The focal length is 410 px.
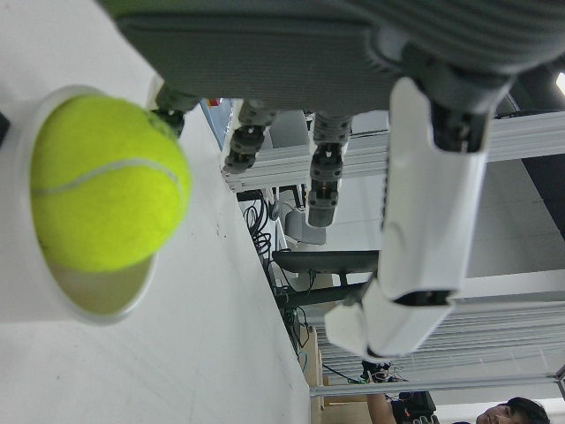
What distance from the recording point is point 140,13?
8.0 centimetres

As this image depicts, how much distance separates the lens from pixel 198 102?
0.134 meters

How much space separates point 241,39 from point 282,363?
110.9 centimetres

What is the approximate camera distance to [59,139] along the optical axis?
118 millimetres

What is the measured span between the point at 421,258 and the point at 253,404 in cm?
74.9

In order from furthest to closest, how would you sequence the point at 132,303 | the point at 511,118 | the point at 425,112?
1. the point at 511,118
2. the point at 132,303
3. the point at 425,112

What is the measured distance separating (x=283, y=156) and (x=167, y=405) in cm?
41.2

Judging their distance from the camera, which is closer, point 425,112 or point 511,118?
point 425,112

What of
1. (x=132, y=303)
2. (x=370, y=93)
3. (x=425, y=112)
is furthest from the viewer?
(x=132, y=303)

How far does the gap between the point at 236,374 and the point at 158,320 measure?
290 mm

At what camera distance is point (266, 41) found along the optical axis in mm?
82

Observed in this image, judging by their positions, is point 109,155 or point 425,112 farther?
point 109,155

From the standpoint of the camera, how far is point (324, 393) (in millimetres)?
1557

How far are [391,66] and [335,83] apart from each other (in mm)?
14

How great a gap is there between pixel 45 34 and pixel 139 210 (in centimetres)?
23.2

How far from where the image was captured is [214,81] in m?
0.095

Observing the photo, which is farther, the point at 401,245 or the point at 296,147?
the point at 296,147

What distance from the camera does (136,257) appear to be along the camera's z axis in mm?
135

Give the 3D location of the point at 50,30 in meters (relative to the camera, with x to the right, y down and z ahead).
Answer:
(-0.164, -0.127, 0.286)

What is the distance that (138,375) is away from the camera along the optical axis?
35.8 cm

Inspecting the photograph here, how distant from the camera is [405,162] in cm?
8.0

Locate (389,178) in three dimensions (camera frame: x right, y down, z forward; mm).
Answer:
(22, -7, 85)

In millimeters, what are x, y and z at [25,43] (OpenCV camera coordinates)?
(-166, -107, 261)
